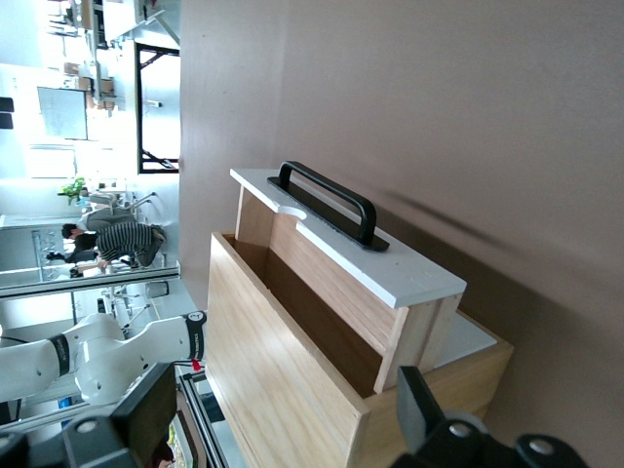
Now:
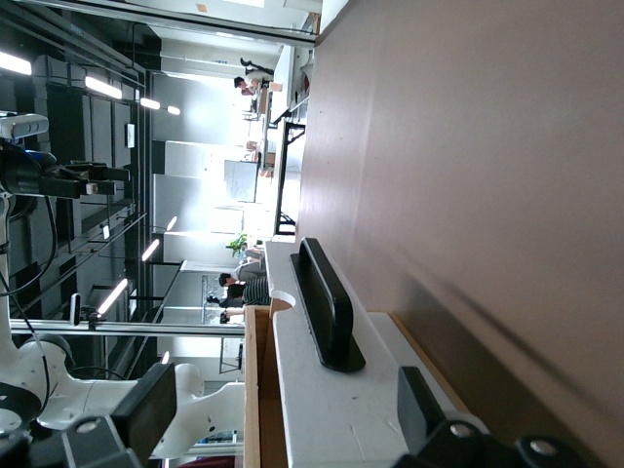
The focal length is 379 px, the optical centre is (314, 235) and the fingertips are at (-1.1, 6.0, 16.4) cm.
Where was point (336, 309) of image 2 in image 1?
[364, 208]
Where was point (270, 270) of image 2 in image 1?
[262, 192]
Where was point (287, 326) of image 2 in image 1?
[316, 228]
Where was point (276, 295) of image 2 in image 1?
[282, 210]
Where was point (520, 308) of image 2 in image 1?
[456, 200]
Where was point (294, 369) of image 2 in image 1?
[349, 253]
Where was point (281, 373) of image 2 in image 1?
[342, 257]
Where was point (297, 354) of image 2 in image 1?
[342, 245]
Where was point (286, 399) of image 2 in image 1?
[361, 269]
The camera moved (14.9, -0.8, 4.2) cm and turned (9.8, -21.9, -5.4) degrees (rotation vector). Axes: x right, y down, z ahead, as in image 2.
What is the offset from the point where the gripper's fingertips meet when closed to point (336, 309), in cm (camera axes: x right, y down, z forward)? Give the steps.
Same point in image 1: (364, 208)
Lens distortion: small
With the camera's turn undone = (364, 208) rotated by (-9.8, 21.9, 5.4) degrees = (528, 288)
Parallax in x = 528 − 336 = 192 px
Pixels from centre = 528 − 314 = 214 px
Depth = (focal length × move right − pixels from centre × move ahead) / parallax = (379 × 14.9 − 214 × 4.2) / 192 = (5647.1 − 898.8) / 192 = 4748.3 / 192 = 24.7 cm
Right of the camera = (x − centre x) × depth / focal length = (336 − 314) × 24.7 / 379 = 1.4 cm
Down from the camera = (y − centre y) × depth / focal length = (309 − 235) × 24.7 / 379 = 4.8 cm
Offset = (right, down, depth) − fingertips = (1.4, 4.8, 24.7) − (-1.1, 6.0, 16.4) = (2.5, -1.2, 8.3) cm
Would the fingertips close on that exact spot? no
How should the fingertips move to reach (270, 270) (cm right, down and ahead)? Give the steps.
Same point in image 1: (262, 192)
Lens distortion: small
With the camera's turn undone = (262, 192) rotated by (-9.8, 21.9, 5.4) degrees = (410, 260)
Parallax in x = 410 − 270 = 140 px
Pixels from centre = 410 − 314 = 96 px
Depth = (focal length × move right − pixels from centre × move ahead) / parallax = (379 × 14.9 − 96 × 4.2) / 140 = (5647.1 − 403.2) / 140 = 5243.9 / 140 = 37.5 cm
Right of the camera = (x − centre x) × depth / focal length = (270 − 314) × 37.5 / 379 = -4.4 cm
Down from the camera = (y − centre y) × depth / focal length = (270 − 235) × 37.5 / 379 = 3.5 cm
Offset = (right, down, depth) − fingertips = (-4.4, 3.5, 37.5) − (-1.1, 6.0, 16.4) = (-3.3, -2.5, 21.1) cm
Would the fingertips close on that exact spot? no
